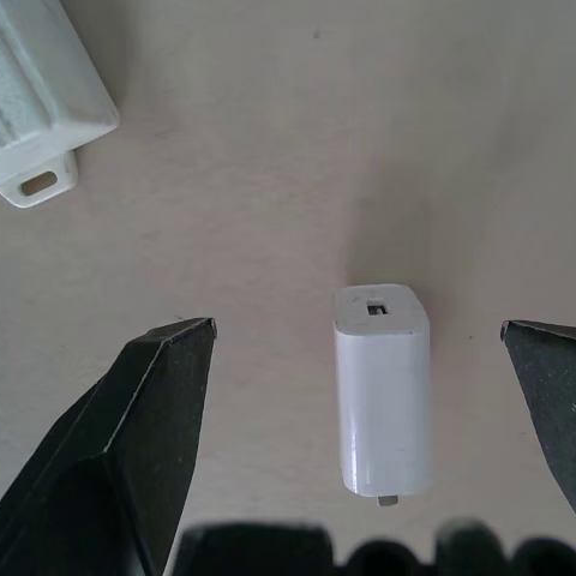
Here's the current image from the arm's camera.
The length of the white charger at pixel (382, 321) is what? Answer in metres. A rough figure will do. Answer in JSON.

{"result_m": 0.06}

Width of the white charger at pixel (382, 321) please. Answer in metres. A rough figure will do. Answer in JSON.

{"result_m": 0.02}

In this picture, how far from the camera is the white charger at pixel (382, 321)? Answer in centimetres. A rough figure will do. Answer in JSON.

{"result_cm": 12}

